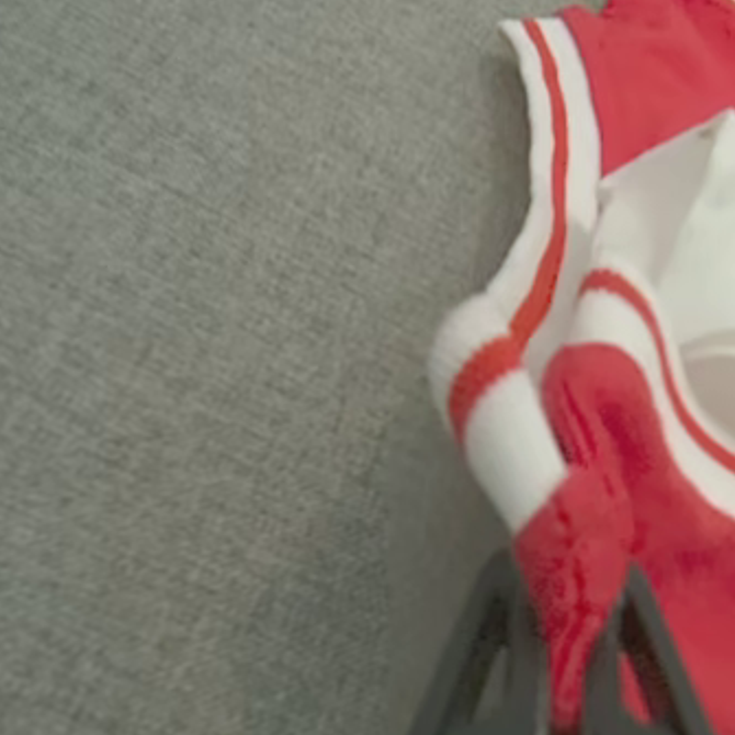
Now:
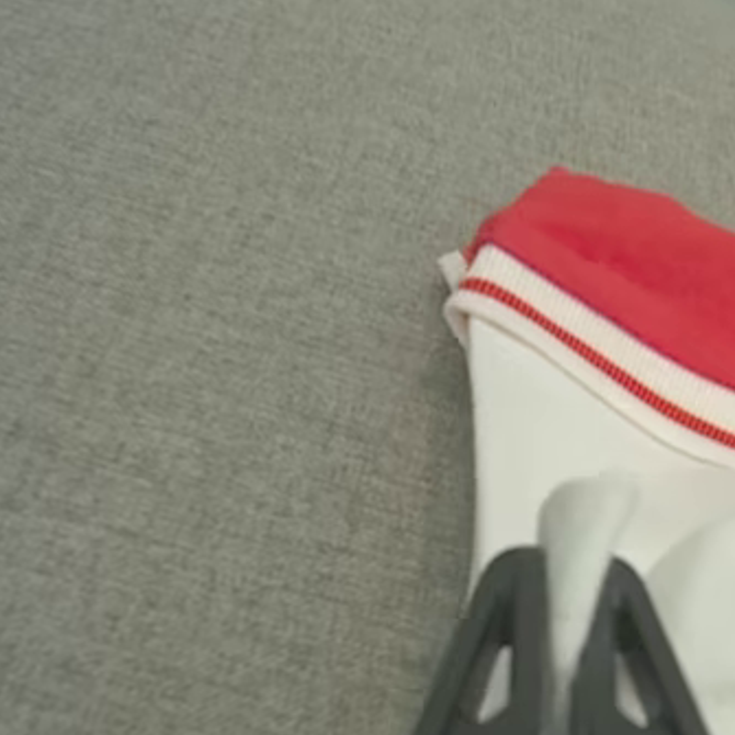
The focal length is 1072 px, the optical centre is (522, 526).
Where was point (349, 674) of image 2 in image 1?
[360, 351]
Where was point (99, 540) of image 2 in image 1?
[154, 193]
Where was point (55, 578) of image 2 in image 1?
[113, 212]
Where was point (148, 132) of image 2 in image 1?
out of view
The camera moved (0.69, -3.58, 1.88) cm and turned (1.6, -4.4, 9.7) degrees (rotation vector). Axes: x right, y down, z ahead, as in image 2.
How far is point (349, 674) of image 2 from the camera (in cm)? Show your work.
Same point in image 1: (360, 351)
Lens distortion: small
Corrected for the turn = (360, 351) rotated by (-1.6, 4.4, -9.7) degrees = (419, 405)
Shift in y = 405 − 674 = -269 px
Pixels from centre = 405 − 526 = -121 px
Depth = (focal length × move down − pixels from centre × move ahead) ÷ shift = (1072 × (-3.58) − (-121) × 1.88) ÷ (-269) = (-3837.76 − (-227.48)) ÷ (-269) = -3610.28 ÷ (-269) = 13.4 cm
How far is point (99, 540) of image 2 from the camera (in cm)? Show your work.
Same point in image 1: (154, 193)
Lens distortion: small
Corrected for the turn = (154, 193) rotated by (-1.6, 4.4, -9.7) degrees = (200, 291)
Shift in y = 291 − 540 = -249 px
Pixels from centre = 291 − 526 = -235 px
Depth = (focal length × move down − pixels from centre × move ahead) ÷ shift = (1072 × (-3.58) − (-235) × 1.88) ÷ (-249) = (-3837.76 − (-441.8)) ÷ (-249) = -3395.96 ÷ (-249) = 13.6 cm
